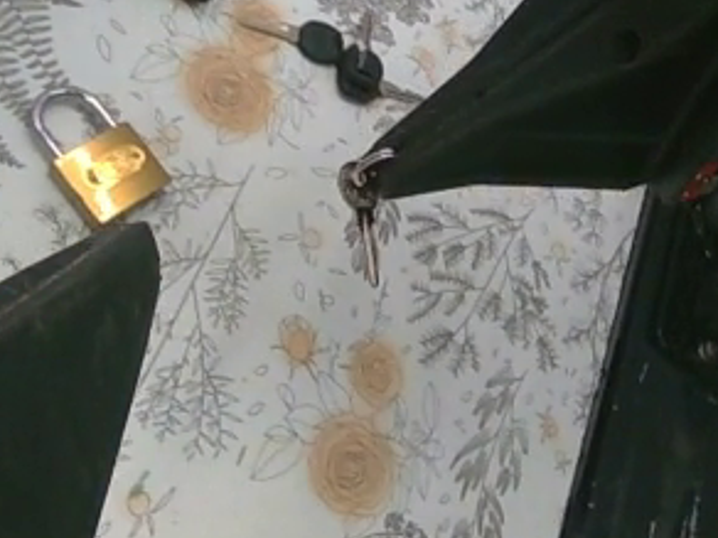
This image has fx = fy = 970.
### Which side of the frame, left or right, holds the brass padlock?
left

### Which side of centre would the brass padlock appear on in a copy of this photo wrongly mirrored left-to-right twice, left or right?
left

